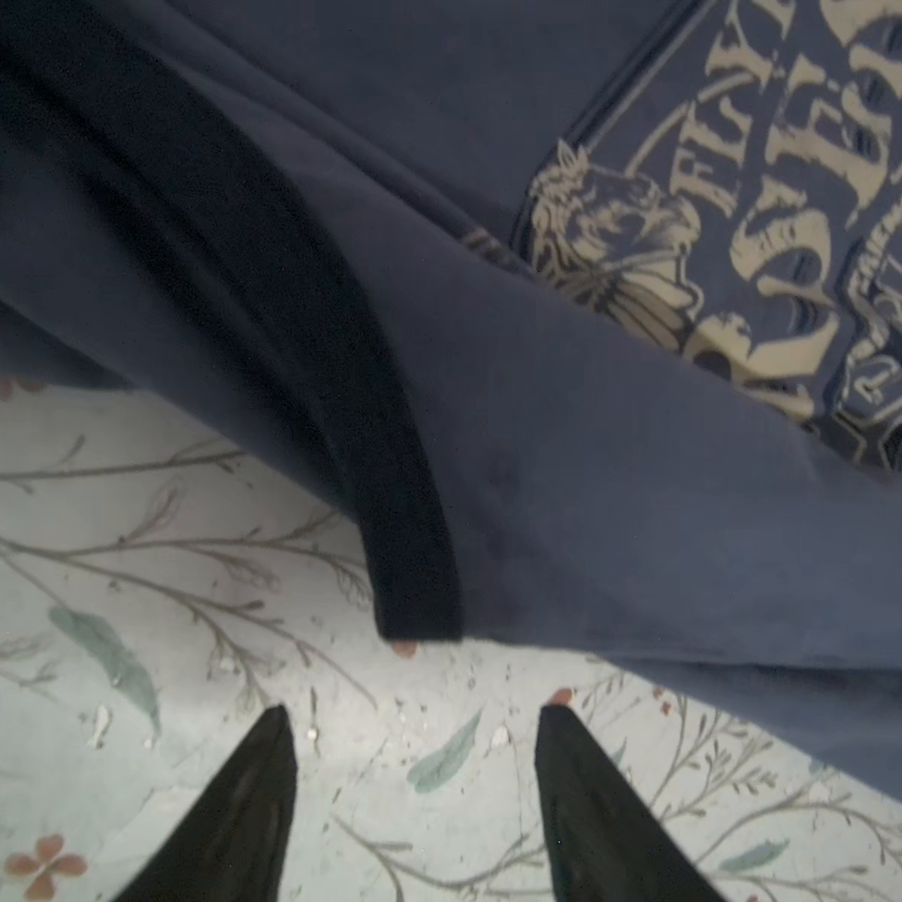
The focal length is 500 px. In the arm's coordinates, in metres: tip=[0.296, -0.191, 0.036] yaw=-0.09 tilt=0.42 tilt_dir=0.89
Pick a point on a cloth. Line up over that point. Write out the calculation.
Cloth: pixel (857, 198)
Where the gripper would land: (390, 652)
Gap right in the picture ≈ 0.132 m
Gap up in the picture ≈ 0.109 m
Picture right, in the arm's axes = (cos(yaw), sin(yaw)) = (cos(-0.09), sin(-0.09)) = (0.996, -0.090)
Picture up, in the arm's axes = (-sin(yaw), cos(yaw)) = (0.090, 0.996)
Move = gap right · picture right + gap up · picture up = 0.132 · (0.996, -0.090) + 0.109 · (0.090, 0.996) = (0.141, 0.097) m
New position = tip + move = (0.296, -0.191) + (0.141, 0.097) = (0.437, -0.094) m
Length of the move = √(0.141² + 0.097²) = 0.171 m
Lined up to begin with (within 0.02 m)? 0.171 ≥ 0.02, so no
